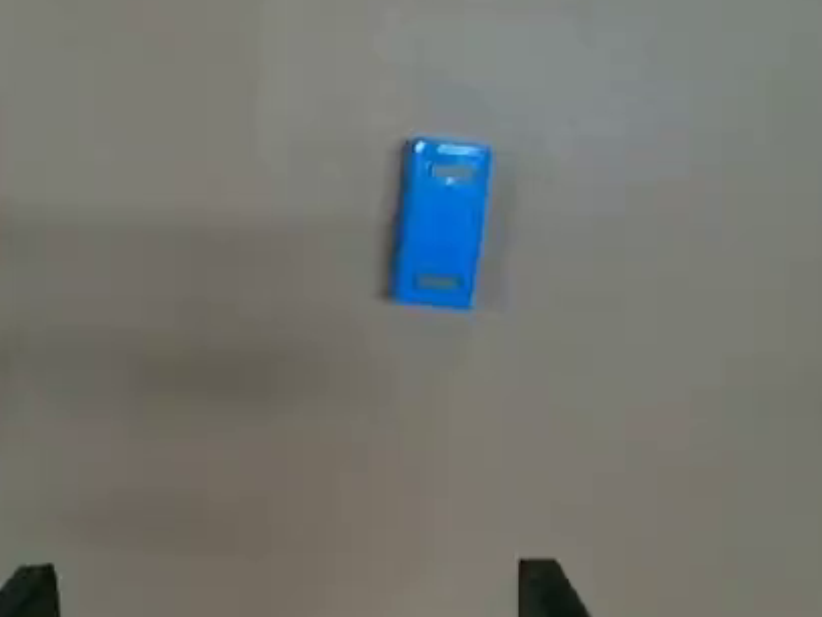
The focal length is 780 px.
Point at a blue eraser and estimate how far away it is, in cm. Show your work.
Location: (445, 173)
Edge pixels: (433, 304), (449, 142)
Apparent size = sqrt((449 - 433)^2 + (304 - 142)^2) = 163 px
Actual size ≈ 10.6 cm
Distance = focal length * actual size / apparent size = 780 * 10.6 / 163 = 50.7 cm
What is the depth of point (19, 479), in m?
0.586
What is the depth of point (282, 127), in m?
0.531
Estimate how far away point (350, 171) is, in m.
0.535
